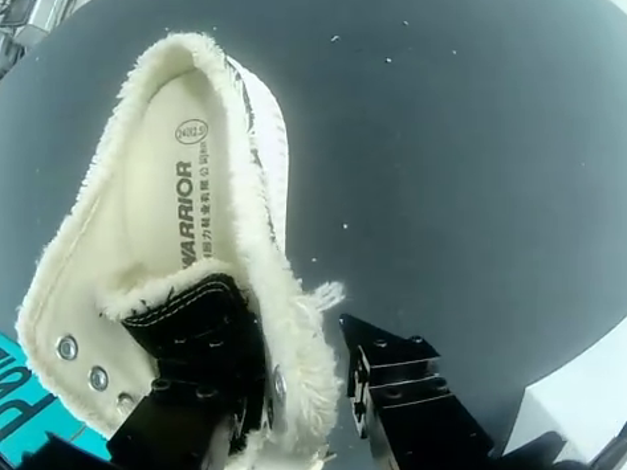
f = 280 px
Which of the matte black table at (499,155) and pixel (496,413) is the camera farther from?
Pixel (496,413).
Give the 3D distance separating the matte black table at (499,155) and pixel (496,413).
19.4 cm.
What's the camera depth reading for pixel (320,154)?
13.4 cm.
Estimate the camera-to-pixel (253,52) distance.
12.7 cm.
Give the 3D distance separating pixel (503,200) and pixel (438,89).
7.2 cm.
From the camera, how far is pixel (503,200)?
13.2 cm.
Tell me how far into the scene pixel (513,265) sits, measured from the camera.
13.7 cm.
